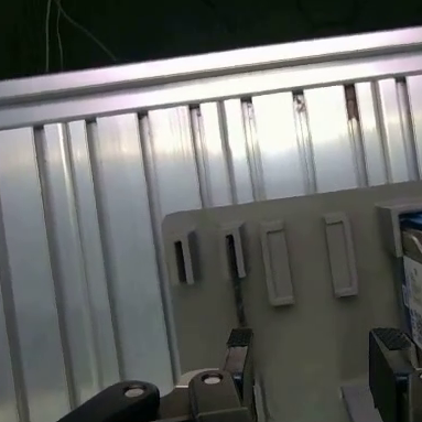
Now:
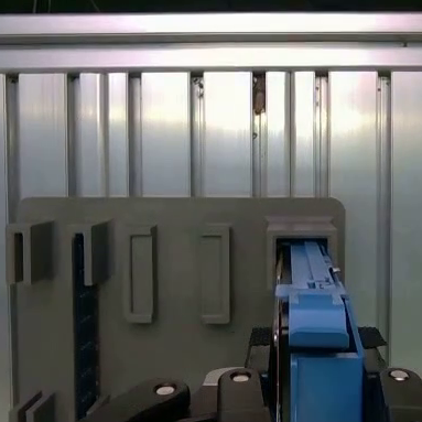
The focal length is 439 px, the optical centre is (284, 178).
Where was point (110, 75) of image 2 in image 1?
[225, 102]
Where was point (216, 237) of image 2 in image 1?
[338, 223]
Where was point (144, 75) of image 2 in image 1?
[254, 99]
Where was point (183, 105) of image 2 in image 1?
[290, 119]
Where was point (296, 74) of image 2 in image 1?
[380, 82]
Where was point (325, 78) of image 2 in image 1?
[402, 83]
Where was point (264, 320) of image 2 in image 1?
[385, 288]
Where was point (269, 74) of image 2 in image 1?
[357, 85]
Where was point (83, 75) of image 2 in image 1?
[202, 105]
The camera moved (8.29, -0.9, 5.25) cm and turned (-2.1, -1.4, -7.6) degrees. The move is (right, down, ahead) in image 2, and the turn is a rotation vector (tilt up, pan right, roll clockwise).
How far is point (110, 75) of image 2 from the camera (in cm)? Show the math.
Same point in image 1: (225, 102)
Lens distortion: small
Without the rotation = (225, 102) rotated by (2.1, 1.4, 7.6) degrees = (247, 79)
Parallax in x = 247 - 110 = 137 px
Pixels from centre = 247 - 284 = -37 px
Depth = (focal length * move right - pixels from centre * move ahead) / parallax = (439 * 8.29 - (-37) * 5.25) / 137 = (3639.31 - (-194.25)) / 137 = 3833.56 / 137 = 28.0 cm
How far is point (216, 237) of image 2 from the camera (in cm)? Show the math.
Same point in image 1: (338, 223)
Lens distortion: small
Without the rotation = (338, 223) rotated by (2.1, 1.4, 7.6) degrees = (343, 214)
Parallax in x = 343 - 216 = 127 px
Pixels from centre = 343 - 284 = 59 px
Depth = (focal length * move right - pixels from centre * move ahead) / parallax = (439 * 8.29 - 59 * 5.25) / 127 = (3639.31 - 309.75) / 127 = 3329.56 / 127 = 26.2 cm
